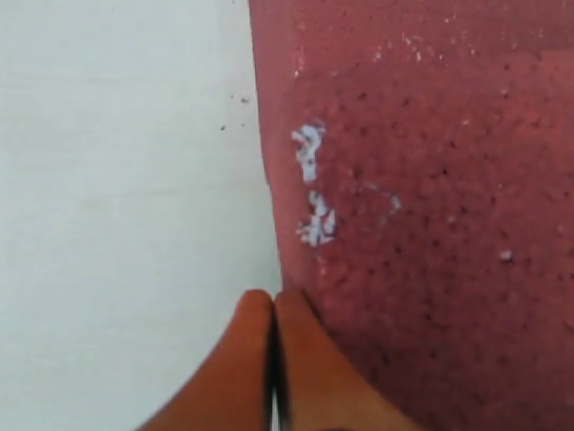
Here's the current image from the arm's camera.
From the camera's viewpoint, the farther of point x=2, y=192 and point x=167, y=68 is point x=167, y=68.
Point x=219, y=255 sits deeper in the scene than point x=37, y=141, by 3.5 centimeters.
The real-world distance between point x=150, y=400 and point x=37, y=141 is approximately 12.9 centimeters.
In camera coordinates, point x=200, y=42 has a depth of 26.1 centimeters.
